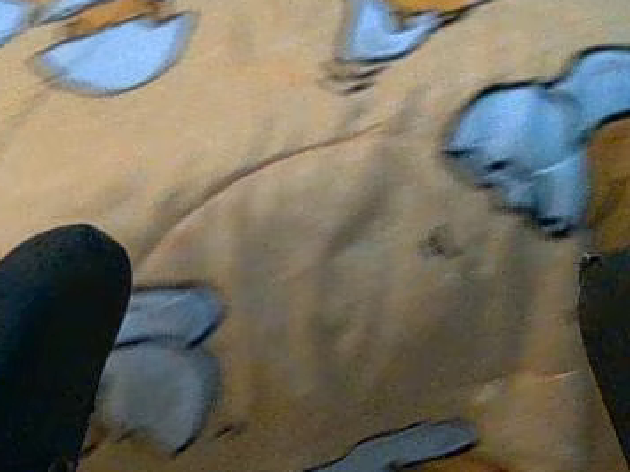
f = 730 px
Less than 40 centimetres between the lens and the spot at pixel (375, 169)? no
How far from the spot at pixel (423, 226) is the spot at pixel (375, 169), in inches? 2.0 inches
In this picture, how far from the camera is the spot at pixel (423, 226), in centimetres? 49.4 centimetres.
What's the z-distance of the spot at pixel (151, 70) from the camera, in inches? It's about 22.5 inches away.
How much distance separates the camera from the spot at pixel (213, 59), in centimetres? 56.5 centimetres, roughly.
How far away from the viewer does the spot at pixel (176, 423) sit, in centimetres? The depth is 53.2 centimetres.
